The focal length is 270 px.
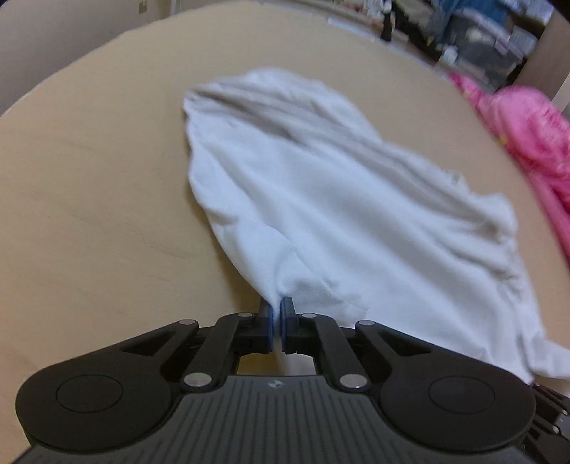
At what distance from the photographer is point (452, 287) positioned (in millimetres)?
180

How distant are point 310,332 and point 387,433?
6.0 centimetres

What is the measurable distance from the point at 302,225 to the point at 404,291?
0.296 ft

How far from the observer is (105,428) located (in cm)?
3.5

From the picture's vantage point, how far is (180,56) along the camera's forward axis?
0.383 m

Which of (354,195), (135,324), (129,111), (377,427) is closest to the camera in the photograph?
(377,427)

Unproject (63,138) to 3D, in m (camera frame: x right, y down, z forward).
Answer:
(-0.261, -0.118, 0.230)

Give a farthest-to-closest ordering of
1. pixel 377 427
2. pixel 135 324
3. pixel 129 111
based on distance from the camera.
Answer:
pixel 129 111 > pixel 135 324 > pixel 377 427

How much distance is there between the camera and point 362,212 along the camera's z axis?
0.664ft

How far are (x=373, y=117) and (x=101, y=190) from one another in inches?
16.52

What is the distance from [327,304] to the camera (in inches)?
6.11

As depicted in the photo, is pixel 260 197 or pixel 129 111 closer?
pixel 260 197

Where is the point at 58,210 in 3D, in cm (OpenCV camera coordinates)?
(-20.5, -2.4, 18.6)

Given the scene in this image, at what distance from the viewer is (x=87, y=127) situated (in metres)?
0.246

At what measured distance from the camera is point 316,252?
0.597ft

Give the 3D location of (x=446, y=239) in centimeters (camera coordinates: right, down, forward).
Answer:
(14.9, 0.4, 20.3)

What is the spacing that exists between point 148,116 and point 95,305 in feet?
0.751

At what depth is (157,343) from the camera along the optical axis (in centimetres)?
8.2

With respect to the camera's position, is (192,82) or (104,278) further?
(192,82)

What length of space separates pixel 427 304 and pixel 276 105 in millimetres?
233

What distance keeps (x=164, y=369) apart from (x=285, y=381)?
34 millimetres

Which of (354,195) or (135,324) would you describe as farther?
(354,195)

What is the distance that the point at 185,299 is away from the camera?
0.180 m
